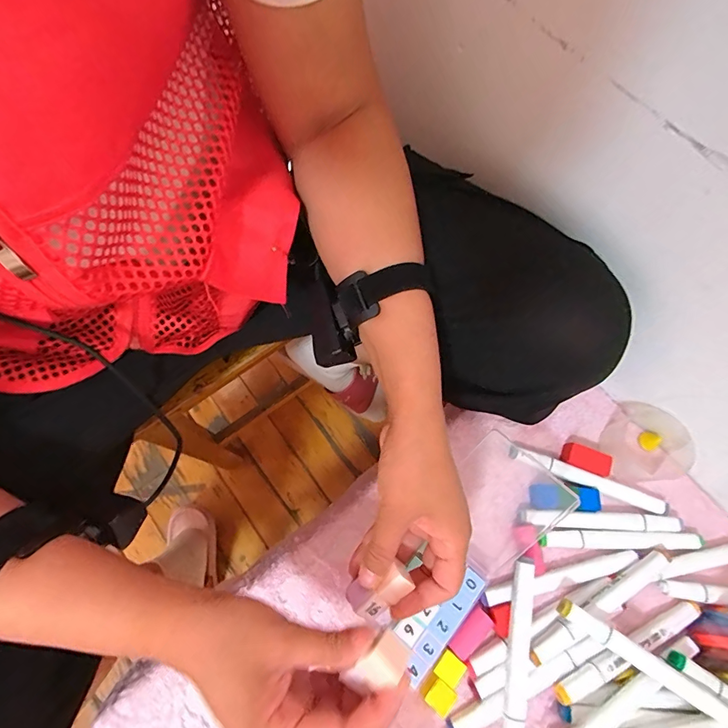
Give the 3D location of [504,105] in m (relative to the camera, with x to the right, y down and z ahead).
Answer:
(0.116, -0.214, 0.346)

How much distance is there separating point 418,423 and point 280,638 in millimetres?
150

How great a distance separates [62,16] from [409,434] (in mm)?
259

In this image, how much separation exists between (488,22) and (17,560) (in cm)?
48.6

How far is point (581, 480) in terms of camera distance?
0.403m

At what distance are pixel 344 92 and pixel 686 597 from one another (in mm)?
504

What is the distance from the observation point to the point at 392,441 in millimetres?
283

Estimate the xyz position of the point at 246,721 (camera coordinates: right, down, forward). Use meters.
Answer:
(-0.061, 0.186, 0.217)

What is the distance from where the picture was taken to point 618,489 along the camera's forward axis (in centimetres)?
40.1

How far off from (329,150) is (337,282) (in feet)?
0.307

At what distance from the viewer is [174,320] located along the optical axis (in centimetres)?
38.5

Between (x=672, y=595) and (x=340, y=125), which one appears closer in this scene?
(x=340, y=125)

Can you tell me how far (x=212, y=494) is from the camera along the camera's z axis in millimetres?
855

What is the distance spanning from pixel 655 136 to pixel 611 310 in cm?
12.0

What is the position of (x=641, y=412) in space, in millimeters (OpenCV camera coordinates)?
(283, 50, 426)

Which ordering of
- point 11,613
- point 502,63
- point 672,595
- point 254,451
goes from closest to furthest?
1. point 11,613
2. point 502,63
3. point 672,595
4. point 254,451

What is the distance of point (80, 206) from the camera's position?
197mm

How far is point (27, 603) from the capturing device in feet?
0.778

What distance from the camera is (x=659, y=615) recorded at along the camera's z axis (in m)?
0.367

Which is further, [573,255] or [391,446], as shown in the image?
[573,255]

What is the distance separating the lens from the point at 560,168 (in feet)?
1.135

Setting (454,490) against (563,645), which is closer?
(454,490)

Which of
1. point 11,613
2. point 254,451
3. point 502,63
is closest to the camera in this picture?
point 11,613
